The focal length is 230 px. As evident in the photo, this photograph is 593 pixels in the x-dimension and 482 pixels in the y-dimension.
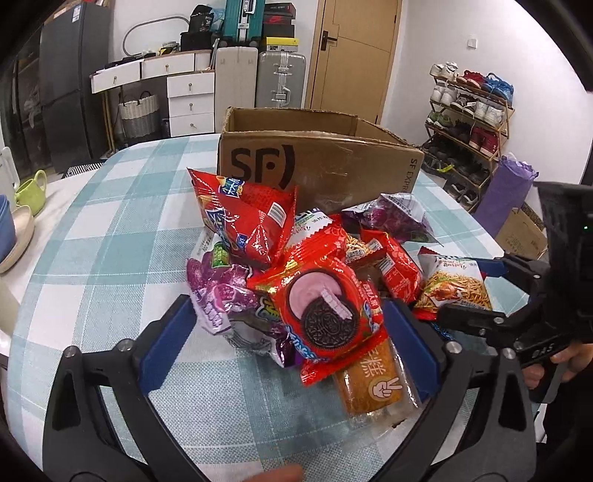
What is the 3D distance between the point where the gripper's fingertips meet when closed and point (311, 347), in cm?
4.1

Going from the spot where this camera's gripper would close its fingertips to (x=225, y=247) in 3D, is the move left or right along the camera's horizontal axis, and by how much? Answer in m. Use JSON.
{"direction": "left", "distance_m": 0.057}

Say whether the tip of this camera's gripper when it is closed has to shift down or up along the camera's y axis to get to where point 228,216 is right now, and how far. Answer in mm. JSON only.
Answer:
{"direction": "up", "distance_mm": 48}

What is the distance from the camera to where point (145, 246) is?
258mm

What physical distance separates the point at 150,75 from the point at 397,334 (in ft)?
7.410

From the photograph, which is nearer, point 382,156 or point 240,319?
point 240,319

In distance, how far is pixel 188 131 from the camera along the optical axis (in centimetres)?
182.7

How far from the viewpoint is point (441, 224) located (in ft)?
1.239

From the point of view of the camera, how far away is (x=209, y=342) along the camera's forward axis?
7.17 inches

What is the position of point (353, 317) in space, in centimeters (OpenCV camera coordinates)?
(3.9, 5.4, 13.5)

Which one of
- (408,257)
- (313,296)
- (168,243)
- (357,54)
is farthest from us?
(357,54)

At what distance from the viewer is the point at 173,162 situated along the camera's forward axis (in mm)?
447

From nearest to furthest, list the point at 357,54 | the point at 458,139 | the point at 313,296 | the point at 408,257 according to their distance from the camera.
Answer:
the point at 313,296, the point at 408,257, the point at 458,139, the point at 357,54

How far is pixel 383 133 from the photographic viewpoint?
0.316 meters

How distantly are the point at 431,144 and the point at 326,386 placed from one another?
2.674 meters

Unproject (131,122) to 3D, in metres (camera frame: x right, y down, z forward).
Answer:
(-1.503, -1.019, 1.548)

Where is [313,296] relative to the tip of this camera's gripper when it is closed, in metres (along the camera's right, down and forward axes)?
(0.013, 0.005, 0.008)

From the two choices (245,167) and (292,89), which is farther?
(292,89)

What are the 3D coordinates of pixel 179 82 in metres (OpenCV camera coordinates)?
(-0.979, -1.297, 1.473)

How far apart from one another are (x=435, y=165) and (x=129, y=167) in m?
1.868

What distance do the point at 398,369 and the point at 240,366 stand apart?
0.132 metres

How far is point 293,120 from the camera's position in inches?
14.93

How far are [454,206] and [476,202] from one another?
1.719 metres

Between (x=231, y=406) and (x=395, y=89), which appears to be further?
(x=395, y=89)

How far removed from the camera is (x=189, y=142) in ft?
1.807

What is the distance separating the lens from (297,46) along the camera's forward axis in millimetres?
1723

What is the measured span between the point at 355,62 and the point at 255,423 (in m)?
3.544
